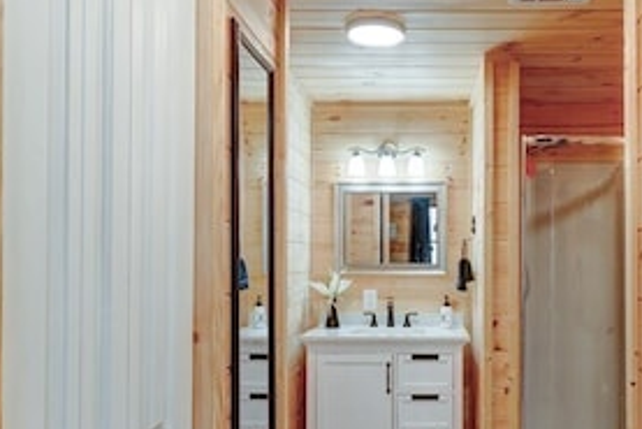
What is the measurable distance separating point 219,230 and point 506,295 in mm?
2116

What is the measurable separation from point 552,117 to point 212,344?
3.05 meters

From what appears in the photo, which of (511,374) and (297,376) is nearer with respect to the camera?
(511,374)

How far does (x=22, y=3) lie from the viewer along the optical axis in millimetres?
988

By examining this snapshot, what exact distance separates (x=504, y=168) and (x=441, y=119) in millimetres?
1157

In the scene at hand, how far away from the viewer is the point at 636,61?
1774 mm

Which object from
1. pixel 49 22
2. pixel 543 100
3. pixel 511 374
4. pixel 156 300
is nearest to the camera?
pixel 49 22

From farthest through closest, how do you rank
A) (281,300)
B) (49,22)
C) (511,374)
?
(511,374), (281,300), (49,22)

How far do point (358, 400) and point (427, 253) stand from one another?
1043 mm

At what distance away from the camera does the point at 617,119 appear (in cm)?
410

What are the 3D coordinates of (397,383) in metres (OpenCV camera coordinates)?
(0.43, 0.94, 4.01)

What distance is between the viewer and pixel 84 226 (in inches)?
46.9

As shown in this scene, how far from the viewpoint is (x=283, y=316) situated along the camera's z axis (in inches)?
99.6

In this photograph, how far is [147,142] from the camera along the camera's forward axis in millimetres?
1437

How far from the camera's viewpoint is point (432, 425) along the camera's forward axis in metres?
3.98

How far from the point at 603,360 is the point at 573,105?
60.9 inches

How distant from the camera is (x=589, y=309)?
431 centimetres

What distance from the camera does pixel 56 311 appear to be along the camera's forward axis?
110cm

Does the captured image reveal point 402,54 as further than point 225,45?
Yes

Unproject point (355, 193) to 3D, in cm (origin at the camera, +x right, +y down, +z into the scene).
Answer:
(23, -13, 465)

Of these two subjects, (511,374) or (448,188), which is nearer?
(511,374)

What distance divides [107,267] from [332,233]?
11.3ft

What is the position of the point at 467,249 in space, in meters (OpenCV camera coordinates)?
(0.90, 0.22, 4.44)
